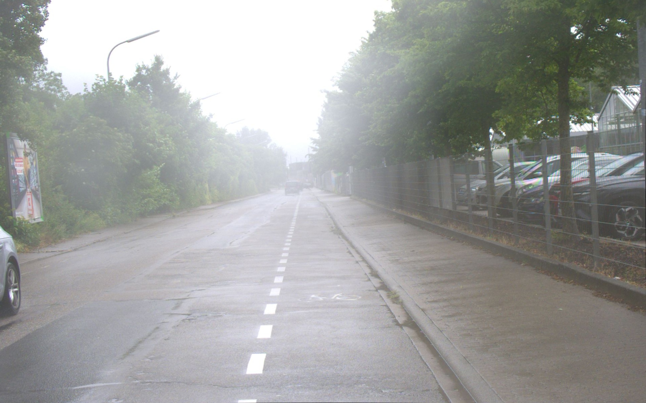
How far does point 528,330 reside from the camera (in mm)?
10189

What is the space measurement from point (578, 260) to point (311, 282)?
3908mm

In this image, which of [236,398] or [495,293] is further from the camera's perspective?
[495,293]

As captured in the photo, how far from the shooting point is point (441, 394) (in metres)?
7.85

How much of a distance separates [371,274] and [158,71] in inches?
2183

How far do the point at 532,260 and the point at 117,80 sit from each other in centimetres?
4206

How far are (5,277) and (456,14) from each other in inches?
295

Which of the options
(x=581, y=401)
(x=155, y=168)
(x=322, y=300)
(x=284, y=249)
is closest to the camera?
(x=581, y=401)

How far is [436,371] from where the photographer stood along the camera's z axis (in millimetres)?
8805

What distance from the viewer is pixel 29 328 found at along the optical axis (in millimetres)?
12398

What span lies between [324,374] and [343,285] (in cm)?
702

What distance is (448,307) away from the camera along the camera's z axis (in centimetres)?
1242

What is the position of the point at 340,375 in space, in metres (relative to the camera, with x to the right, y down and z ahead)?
(0.15, 1.34, 8.67)

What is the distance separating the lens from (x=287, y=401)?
7.71 meters

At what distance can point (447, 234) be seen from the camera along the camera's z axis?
25490 millimetres

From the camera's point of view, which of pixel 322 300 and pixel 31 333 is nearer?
pixel 31 333

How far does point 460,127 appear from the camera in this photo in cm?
2951

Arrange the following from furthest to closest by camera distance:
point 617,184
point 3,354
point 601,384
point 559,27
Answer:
point 559,27
point 617,184
point 3,354
point 601,384

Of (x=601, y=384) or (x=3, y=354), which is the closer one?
(x=601, y=384)

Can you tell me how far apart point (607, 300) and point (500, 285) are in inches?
88.5

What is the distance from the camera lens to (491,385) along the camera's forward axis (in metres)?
7.94

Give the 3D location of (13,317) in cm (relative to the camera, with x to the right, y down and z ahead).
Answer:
(-356, 139, 1339)

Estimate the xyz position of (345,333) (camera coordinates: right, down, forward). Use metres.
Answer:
(0.24, 1.31, 11.14)
